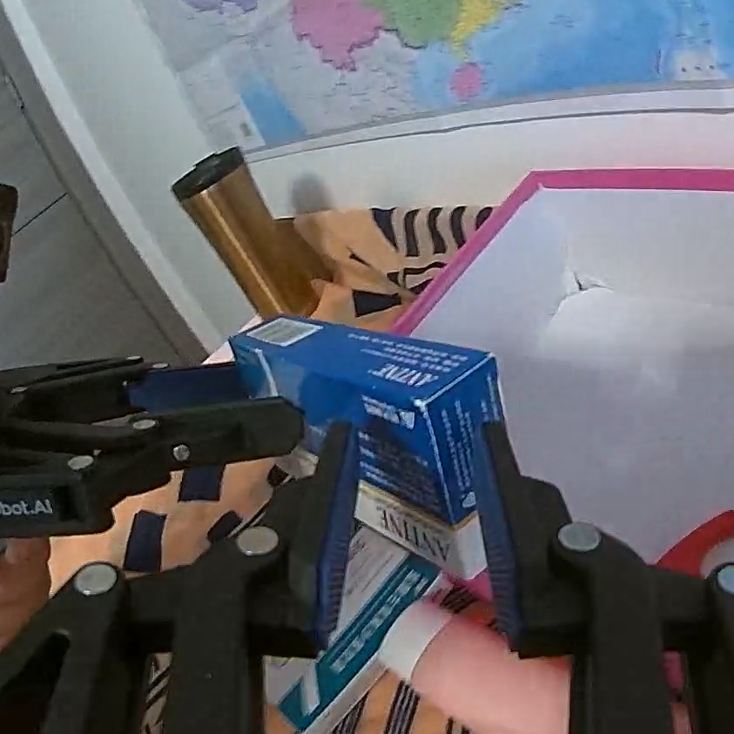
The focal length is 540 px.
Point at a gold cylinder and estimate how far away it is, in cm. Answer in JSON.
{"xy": [270, 262], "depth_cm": 54.4}
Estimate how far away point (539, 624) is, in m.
0.066
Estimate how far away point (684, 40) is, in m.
0.263
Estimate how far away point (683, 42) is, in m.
0.265
